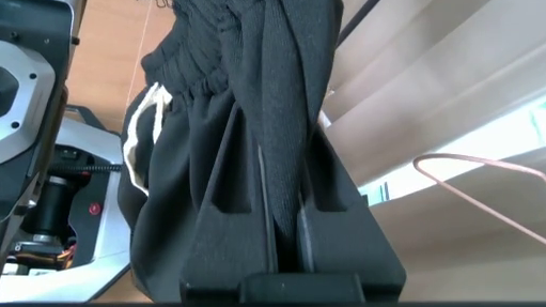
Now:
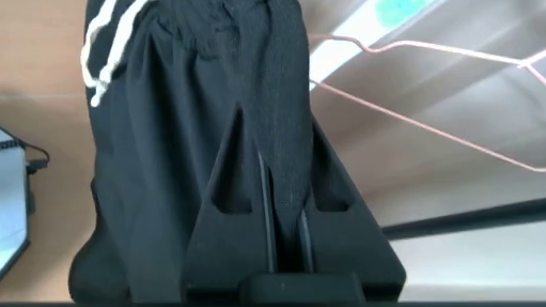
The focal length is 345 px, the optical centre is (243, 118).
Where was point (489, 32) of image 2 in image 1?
out of view
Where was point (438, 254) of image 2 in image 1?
out of view
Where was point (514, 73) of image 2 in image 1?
out of view
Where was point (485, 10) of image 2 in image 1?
out of view
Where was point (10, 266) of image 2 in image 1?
[115, 280]
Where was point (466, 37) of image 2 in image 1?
out of view
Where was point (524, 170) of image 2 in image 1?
out of view
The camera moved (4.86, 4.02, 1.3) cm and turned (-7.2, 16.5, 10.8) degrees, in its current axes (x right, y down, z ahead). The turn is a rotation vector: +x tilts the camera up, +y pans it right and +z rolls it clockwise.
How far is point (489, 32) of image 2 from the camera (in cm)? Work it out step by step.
Same point in image 1: out of view, so can't triangulate
Estimated depth ~ 54.4 cm
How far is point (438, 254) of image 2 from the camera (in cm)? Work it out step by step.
Same point in image 1: out of view, so can't triangulate
Estimated depth ~ 63.1 cm
